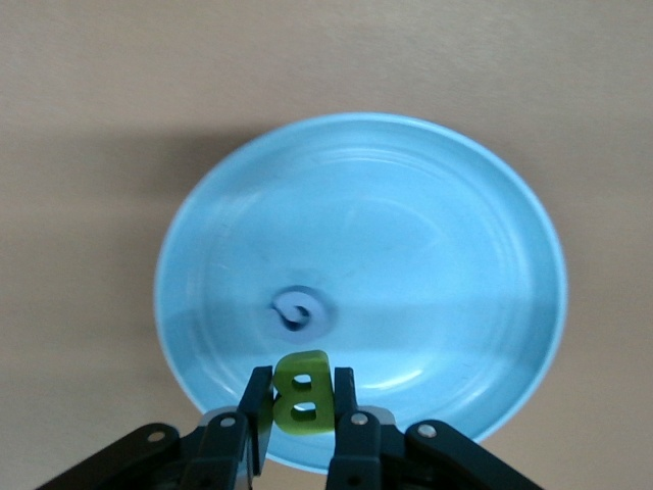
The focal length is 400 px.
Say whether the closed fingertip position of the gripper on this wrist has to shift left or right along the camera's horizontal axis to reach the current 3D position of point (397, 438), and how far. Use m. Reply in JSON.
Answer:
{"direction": "right", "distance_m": 0.031}

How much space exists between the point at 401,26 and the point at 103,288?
0.200 metres

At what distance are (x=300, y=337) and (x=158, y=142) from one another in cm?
12.1

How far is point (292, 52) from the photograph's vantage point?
0.175 meters

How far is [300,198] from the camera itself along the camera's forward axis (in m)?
0.193

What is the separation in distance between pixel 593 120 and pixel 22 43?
0.262m

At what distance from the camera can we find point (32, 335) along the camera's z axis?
22.5cm

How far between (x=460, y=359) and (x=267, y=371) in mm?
117

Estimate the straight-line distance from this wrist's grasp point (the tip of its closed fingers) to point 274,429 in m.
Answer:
0.081

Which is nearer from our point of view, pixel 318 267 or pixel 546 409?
pixel 318 267

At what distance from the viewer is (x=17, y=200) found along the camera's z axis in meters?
0.199

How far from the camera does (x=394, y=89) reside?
0.179 metres

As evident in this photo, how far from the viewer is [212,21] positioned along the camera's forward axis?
0.562 feet

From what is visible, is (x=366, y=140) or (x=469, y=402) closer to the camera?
(x=366, y=140)

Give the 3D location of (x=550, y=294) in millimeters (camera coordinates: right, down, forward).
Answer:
(106, 23, 188)

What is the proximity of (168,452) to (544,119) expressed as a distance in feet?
0.654

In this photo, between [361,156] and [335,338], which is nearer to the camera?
[361,156]

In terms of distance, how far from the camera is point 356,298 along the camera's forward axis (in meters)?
0.210

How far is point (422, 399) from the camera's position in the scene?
227mm

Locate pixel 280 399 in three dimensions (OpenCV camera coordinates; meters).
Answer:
(-0.018, 0.056, 0.144)

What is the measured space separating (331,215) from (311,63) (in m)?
0.070

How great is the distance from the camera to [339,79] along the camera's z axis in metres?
0.178

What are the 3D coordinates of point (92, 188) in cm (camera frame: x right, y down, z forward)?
(-11.8, -2.9, 19.6)

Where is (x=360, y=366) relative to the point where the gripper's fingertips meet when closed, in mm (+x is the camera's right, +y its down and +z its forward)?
(29, 8, 60)

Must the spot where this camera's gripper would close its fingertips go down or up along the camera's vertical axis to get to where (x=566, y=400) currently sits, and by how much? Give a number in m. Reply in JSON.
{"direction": "down", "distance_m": 0.032}
